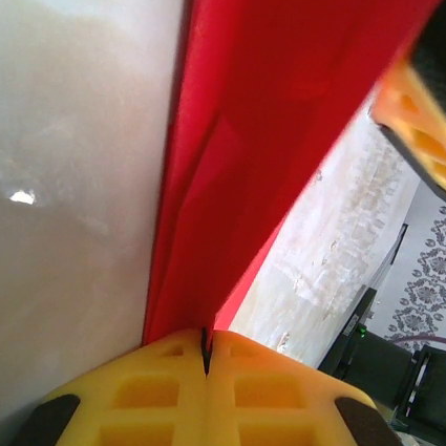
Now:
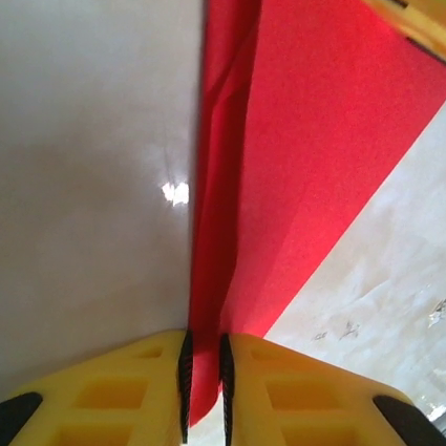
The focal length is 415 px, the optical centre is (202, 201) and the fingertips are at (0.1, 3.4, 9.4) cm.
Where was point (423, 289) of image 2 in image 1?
[274, 332]
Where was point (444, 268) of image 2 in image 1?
[288, 309]
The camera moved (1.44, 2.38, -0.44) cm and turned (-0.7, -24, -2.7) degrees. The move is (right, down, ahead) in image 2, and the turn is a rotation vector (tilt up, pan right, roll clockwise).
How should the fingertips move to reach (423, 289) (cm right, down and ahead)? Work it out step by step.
In image 1: (274, 332)
Lens distortion: small
Corrected for the turn = (274, 332) rotated by (0.7, 24, 2.7) degrees = (471, 358)
Parallax in y = 358 - 289 = 69 px
Pixels from centre = 358 - 201 = 157 px
Depth = (focal length * move down - pixels from centre * move ahead) / parallax = (415 * 2.38 - 157 * (-0.44)) / 69 = (987.7 - (-69.08)) / 69 = 1056.78 / 69 = 15.3 cm
Right of the camera = (x - centre x) * depth / focal length = (423 - 202) * 15.3 / 415 = 8.1 cm
Down from the camera = (y - centre y) * depth / focal length = (289 - 201) * 15.3 / 415 = 3.2 cm
From the fingertips = (right, down, depth) - fingertips = (8.1, 3.2, 15.3) - (0.1, 3.4, 9.4) = (8.0, -0.2, 5.9) cm
Is that point where the fingertips would close? no
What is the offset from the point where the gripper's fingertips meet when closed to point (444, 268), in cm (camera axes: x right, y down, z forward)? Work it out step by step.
In image 1: (288, 309)
Lens distortion: small
Corrected for the turn = (288, 309) rotated by (0.7, 24, 2.7) degrees = (493, 334)
Parallax in y = 334 - 268 = 66 px
Pixels from centre = 334 - 201 = 133 px
Depth = (focal length * move down - pixels from centre * move ahead) / parallax = (415 * 2.38 - 133 * (-0.44)) / 66 = (987.7 - (-58.52)) / 66 = 1046.22 / 66 = 15.9 cm
Right of the camera = (x - centre x) * depth / focal length = (444 - 202) * 15.9 / 415 = 9.3 cm
Down from the camera = (y - centre y) * depth / focal length = (268 - 201) * 15.9 / 415 = 2.6 cm
From the fingertips = (right, down, depth) - fingertips = (9.3, 2.6, 15.9) - (0.1, 3.4, 9.4) = (9.2, -0.8, 6.5) cm
Is that point where the fingertips would close? no
